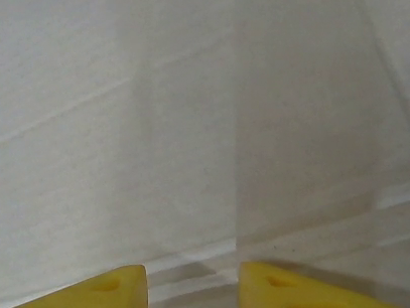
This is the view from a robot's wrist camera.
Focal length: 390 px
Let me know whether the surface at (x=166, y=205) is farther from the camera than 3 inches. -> Yes
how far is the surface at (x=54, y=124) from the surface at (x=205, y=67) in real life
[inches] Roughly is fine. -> Approximately 2 inches
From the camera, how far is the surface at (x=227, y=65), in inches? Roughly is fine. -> Approximately 4 inches
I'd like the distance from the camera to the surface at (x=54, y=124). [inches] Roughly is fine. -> Approximately 5 inches
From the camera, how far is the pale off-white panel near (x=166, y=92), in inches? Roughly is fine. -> Approximately 4 inches
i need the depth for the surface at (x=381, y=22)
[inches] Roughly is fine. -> Approximately 4 inches
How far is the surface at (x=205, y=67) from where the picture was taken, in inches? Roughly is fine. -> Approximately 4 inches
